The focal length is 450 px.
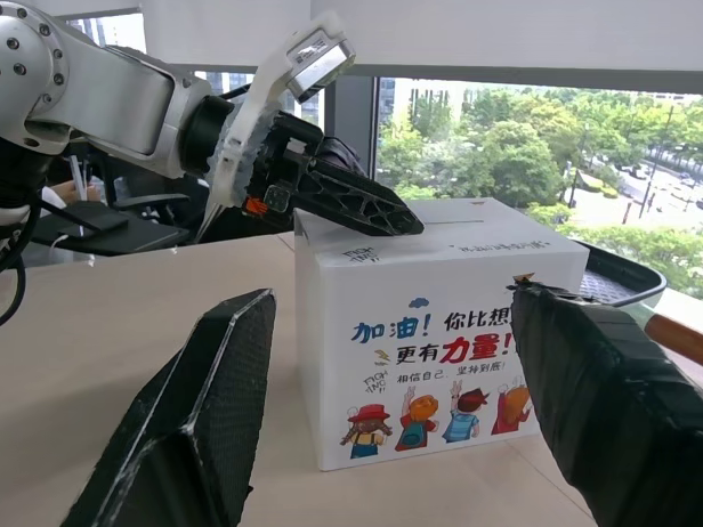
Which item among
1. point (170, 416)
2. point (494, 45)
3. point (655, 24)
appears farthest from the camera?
point (494, 45)

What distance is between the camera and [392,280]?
0.237 m

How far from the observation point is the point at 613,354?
0.067 metres

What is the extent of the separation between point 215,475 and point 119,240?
907 millimetres

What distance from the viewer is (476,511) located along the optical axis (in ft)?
0.870

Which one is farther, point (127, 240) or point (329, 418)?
point (127, 240)

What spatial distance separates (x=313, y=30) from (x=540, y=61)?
66.0 centimetres

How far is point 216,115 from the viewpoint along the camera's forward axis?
25.7cm

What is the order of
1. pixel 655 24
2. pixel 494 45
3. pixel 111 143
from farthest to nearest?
1. pixel 494 45
2. pixel 655 24
3. pixel 111 143

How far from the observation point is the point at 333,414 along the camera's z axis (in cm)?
26.2

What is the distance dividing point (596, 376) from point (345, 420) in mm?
214

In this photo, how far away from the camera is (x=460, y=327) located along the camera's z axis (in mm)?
255

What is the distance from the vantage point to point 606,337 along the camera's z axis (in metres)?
0.070

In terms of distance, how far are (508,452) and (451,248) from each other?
0.502 ft

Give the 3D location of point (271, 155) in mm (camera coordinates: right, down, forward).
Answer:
(-43, -58, 241)

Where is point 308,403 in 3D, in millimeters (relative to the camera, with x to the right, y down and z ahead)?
(-30, 98, 313)

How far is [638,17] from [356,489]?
735 mm

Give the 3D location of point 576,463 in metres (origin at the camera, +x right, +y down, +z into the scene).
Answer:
(0.037, 0.033, 0.073)

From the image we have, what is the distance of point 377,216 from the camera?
10.16 inches

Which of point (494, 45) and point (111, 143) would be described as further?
point (494, 45)

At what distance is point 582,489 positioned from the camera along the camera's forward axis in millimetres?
72

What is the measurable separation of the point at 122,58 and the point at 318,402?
21.7 cm

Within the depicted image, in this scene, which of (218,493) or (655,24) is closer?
(218,493)
